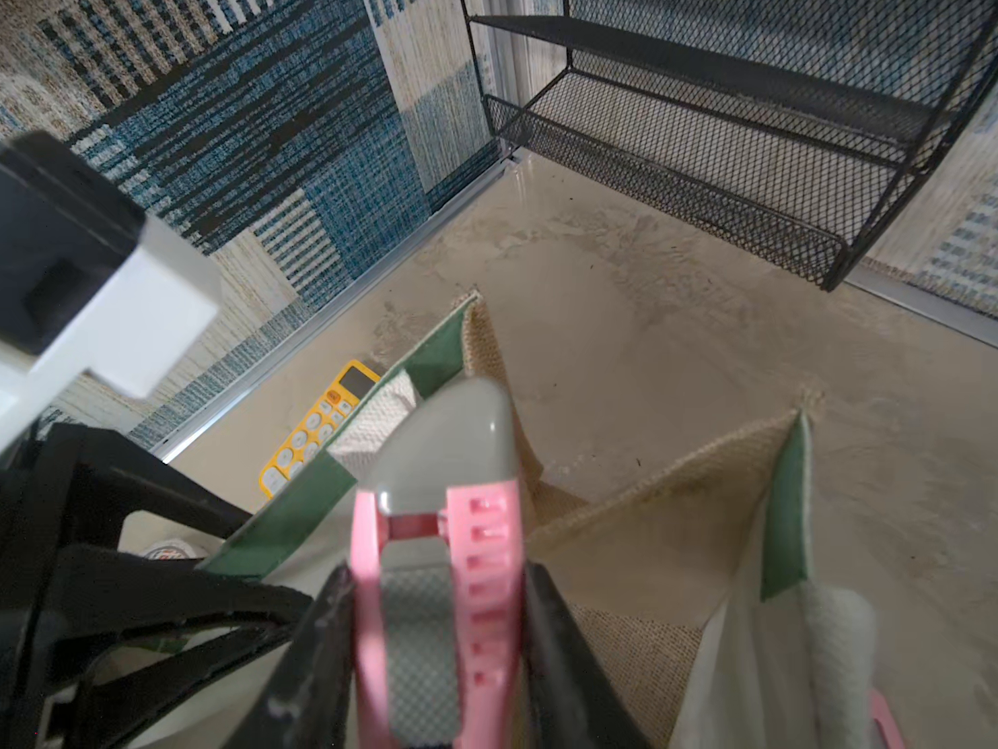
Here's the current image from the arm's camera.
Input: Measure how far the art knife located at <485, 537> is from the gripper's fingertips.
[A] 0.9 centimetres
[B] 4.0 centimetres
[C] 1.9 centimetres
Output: [C] 1.9 centimetres
